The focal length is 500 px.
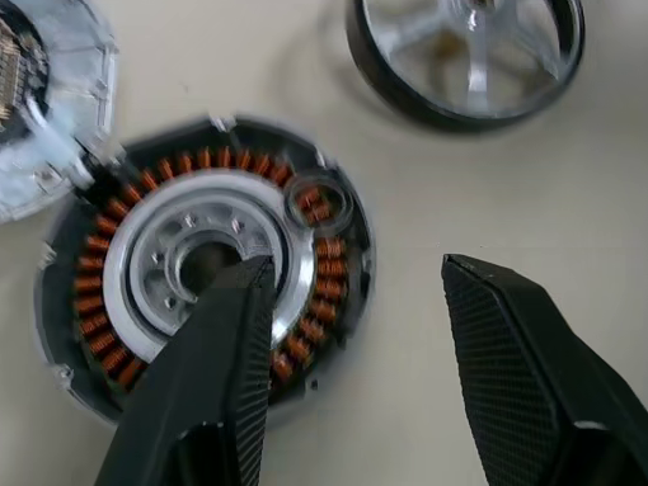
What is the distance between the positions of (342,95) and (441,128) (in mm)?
39

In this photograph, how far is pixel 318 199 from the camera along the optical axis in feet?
0.47

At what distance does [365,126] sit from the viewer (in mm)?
181

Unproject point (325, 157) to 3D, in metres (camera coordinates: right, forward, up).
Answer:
(0.001, 0.144, 0.025)

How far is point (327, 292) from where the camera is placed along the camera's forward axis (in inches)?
5.27

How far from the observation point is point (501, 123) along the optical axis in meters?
0.17

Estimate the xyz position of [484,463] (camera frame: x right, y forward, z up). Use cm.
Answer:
(2.8, 8.7, -3.8)

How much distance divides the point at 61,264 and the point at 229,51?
107 mm

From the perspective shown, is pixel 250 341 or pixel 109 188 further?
pixel 109 188

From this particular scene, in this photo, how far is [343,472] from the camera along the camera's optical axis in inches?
5.16

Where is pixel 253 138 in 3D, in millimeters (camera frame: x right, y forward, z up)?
(-22, 153, 32)

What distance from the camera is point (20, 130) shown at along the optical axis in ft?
0.45

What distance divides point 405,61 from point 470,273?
4.63 inches

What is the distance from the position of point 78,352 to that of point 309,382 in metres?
0.06

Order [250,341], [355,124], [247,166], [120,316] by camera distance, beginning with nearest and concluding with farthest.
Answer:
[250,341] → [120,316] → [247,166] → [355,124]

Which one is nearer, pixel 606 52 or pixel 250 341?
pixel 250 341

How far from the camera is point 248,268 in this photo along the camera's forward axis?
0.12 metres

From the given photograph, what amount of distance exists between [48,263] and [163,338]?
38 millimetres

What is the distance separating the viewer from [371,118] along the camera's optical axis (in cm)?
18.2

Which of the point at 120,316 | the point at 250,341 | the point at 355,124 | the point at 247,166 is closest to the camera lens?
the point at 250,341

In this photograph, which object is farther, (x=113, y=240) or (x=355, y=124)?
(x=355, y=124)

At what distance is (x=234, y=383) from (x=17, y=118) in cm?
11.7

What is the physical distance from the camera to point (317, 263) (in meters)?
0.14
